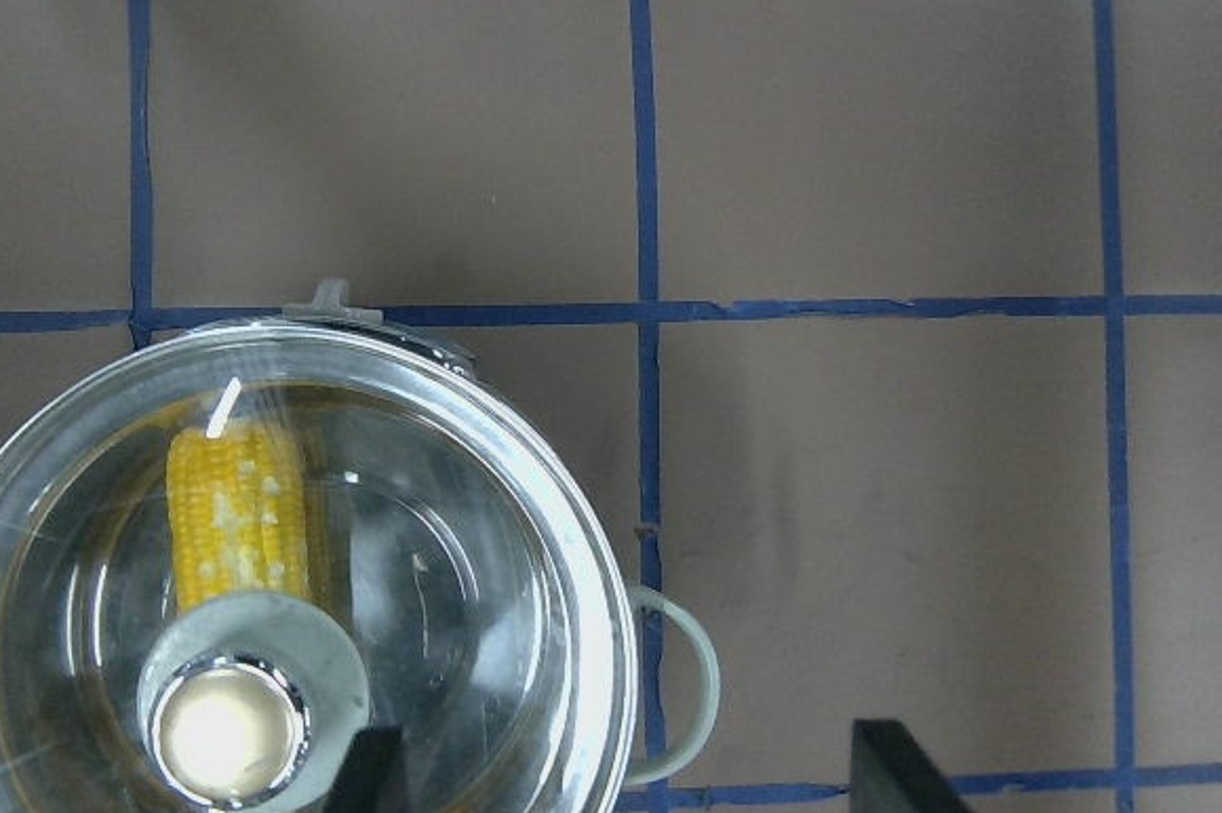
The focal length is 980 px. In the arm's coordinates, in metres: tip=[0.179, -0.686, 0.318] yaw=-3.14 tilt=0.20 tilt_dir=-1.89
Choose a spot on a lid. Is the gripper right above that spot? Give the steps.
Lid: pixel (274, 538)
Where the gripper would land: (555, 612)
Offset right in the picture ≈ -0.106 m
Offset up in the picture ≈ 0.027 m
Picture right, in the arm's axes = (cos(yaw), sin(yaw)) = (cos(-3.14), sin(-3.14)) = (-1.000, -0.002)
Picture up, in the arm's axes = (-sin(yaw), cos(yaw)) = (0.002, -1.000)
Move = offset right × picture right + offset up × picture up = -0.106 × (-1.000, -0.002) + 0.027 × (0.002, -1.000) = (0.106, -0.027) m
Target = tip + move = (0.179, -0.686) + (0.106, -0.027) = (0.285, -0.713) m
Length of the move = √(0.106² + (-0.027)²) = 0.109 m
Lined up (within 0.02 m)? 0.109 ≥ 0.02, so no
